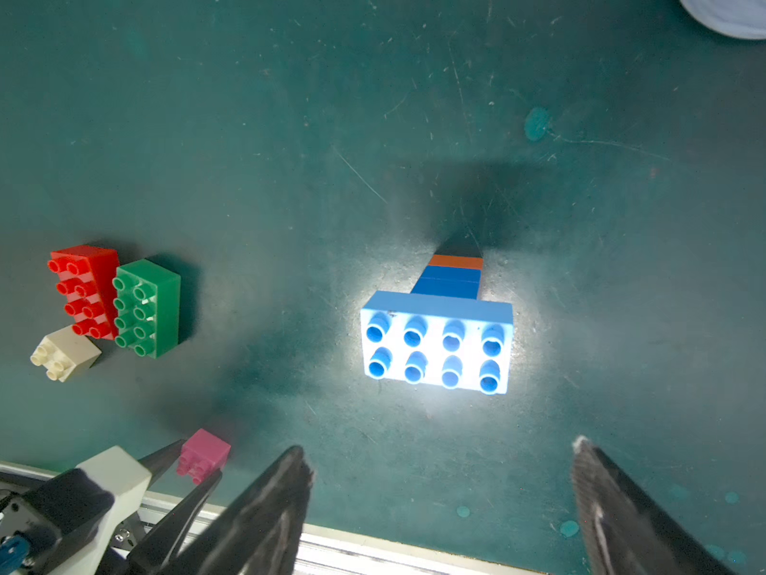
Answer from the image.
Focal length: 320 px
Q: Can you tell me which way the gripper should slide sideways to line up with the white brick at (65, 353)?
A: left
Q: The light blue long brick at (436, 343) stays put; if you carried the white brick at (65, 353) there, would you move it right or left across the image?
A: right
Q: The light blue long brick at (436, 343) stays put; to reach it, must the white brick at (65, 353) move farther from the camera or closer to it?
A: closer
